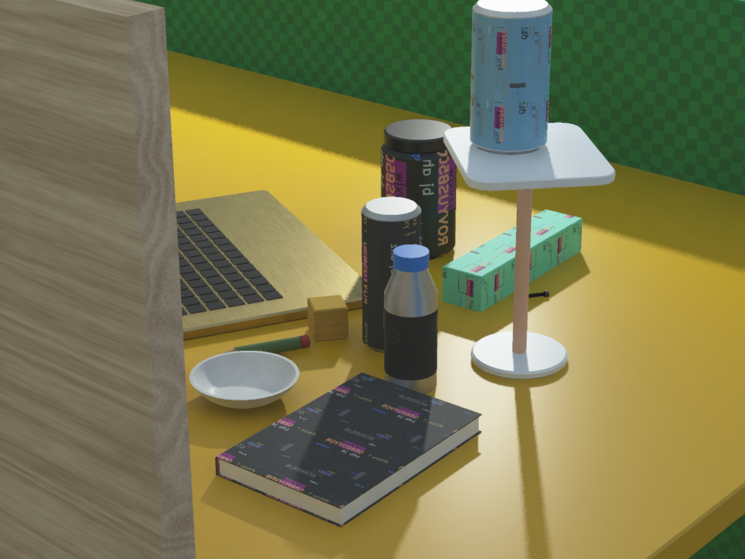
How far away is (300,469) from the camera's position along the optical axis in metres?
1.208

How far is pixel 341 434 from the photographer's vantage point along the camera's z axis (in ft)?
4.128

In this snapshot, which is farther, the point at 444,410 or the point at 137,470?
the point at 444,410

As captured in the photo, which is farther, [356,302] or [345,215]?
[345,215]

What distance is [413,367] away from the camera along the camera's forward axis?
52.94 inches

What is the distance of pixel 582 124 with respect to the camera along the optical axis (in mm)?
1925

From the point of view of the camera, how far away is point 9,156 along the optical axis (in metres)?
0.703

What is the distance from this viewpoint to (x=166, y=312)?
679 millimetres

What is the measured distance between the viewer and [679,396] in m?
1.353

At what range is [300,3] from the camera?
7.155ft

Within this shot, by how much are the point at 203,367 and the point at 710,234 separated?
61.7 centimetres

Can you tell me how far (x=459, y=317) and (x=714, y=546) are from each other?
66.5 centimetres

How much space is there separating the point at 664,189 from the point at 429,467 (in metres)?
0.696

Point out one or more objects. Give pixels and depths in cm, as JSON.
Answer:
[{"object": "box", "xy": [496, 261], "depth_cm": 153.1}, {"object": "jar", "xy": [423, 178], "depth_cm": 159.1}]

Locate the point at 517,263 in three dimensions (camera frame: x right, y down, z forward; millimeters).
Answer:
(126, -14, 1379)

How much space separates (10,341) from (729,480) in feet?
2.176

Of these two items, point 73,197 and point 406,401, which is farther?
point 406,401

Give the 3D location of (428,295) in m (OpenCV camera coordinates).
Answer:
(0.047, 0.013, 1.326)
